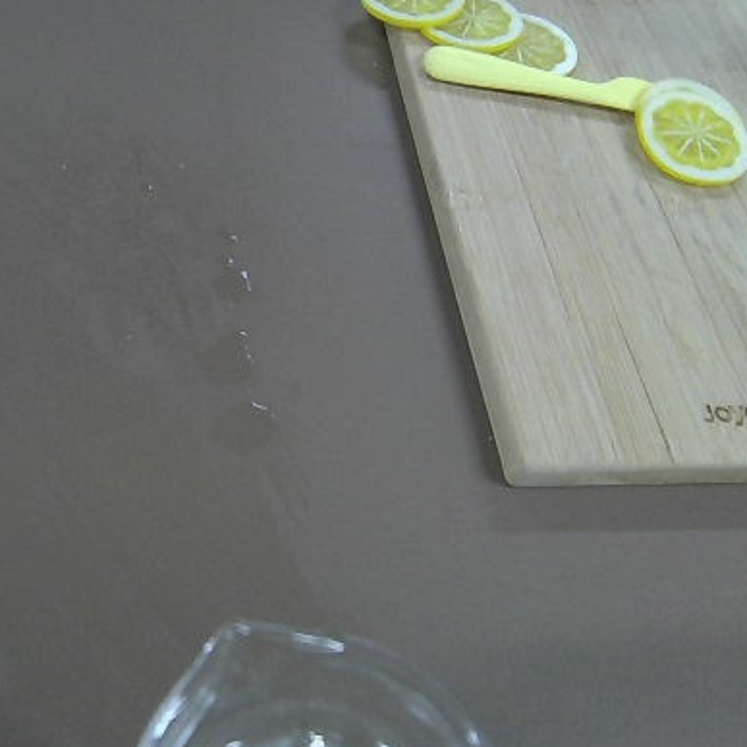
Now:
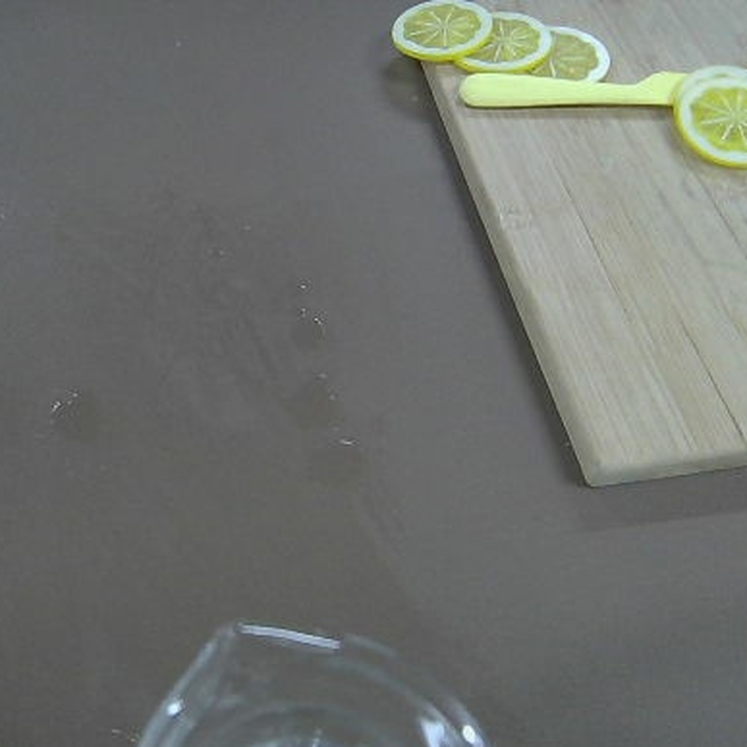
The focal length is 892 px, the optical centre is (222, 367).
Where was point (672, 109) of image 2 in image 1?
[634, 114]
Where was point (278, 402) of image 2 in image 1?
[191, 353]
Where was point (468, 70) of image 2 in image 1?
[434, 41]
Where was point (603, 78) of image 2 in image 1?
[569, 73]
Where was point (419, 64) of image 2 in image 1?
[384, 30]
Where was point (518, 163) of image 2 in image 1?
[474, 143]
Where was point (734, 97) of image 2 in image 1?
[696, 113]
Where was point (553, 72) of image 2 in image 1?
[520, 58]
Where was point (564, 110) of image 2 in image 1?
[527, 99]
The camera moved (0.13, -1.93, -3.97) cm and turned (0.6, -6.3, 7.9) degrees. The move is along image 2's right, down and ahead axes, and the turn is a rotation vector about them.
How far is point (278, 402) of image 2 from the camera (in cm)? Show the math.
Same point in image 1: (191, 353)
Lens distortion: small
Without the rotation = (191, 353) rotated by (-0.6, 6.3, -7.9) degrees = (288, 360)
Disparity in y = 360 - 402 = -42 px
Pixels from centre = 360 - 367 = -7 px
Depth = (focal length * move down - pixels from centre * move ahead) / disparity = (892 * (-1.93) - (-7) * (-3.97)) / (-42) = (-1721.56 - 27.79) / (-42) = -1749.35 / (-42) = 41.7 cm
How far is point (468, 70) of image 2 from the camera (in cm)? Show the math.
Same point in image 1: (434, 41)
Lens distortion: small
Without the rotation = (434, 41) rotated by (-0.6, 6.3, -7.9) degrees = (491, 8)
Disparity in y = 8 - 70 = -62 px
Pixels from centre = 8 - 367 = -359 px
Depth = (focal length * move down - pixels from centre * move ahead) / disparity = (892 * (-1.93) - (-359) * (-3.97)) / (-62) = (-1721.56 - 1425.23) / (-62) = -3146.79 / (-62) = 50.8 cm
